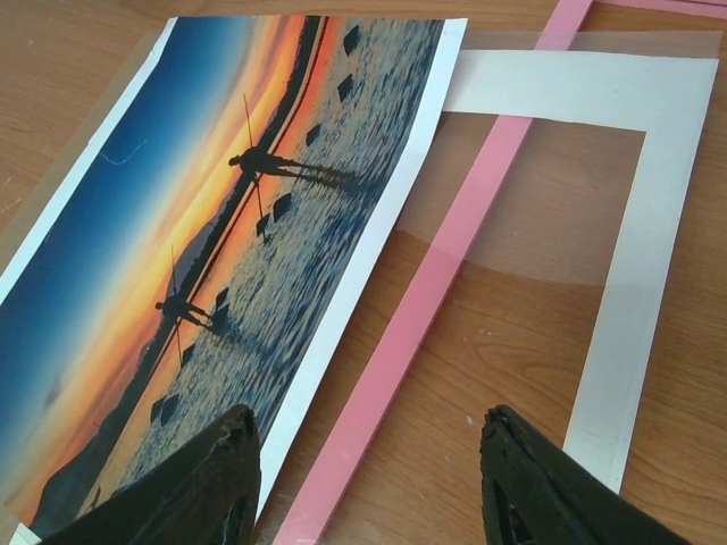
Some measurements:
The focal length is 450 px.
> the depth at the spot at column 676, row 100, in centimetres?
About 24.1 centimetres
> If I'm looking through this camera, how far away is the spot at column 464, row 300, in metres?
About 0.257 metres
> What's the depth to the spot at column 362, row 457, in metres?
About 0.225 metres
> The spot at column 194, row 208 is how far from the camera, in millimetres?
About 329 millimetres
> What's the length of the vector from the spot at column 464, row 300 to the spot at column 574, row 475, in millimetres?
About 196 millimetres
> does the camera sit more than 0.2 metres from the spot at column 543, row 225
Yes
